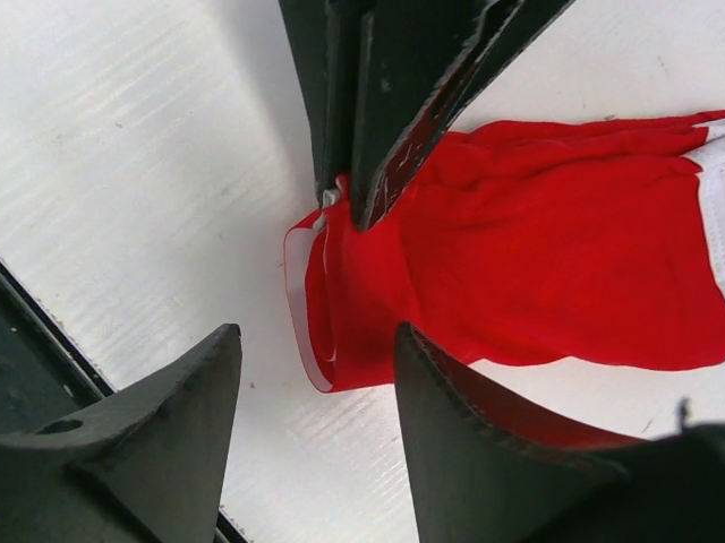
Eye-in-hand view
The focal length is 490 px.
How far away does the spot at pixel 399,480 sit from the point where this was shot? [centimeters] approximately 19.5 cm
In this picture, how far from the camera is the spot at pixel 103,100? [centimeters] approximately 16.2 cm
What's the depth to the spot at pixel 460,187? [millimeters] approximately 185 mm
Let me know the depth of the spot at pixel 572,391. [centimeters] approximately 21.3 cm
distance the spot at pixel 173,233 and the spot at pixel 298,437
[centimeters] approximately 9.1 cm
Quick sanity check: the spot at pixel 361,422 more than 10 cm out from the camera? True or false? true
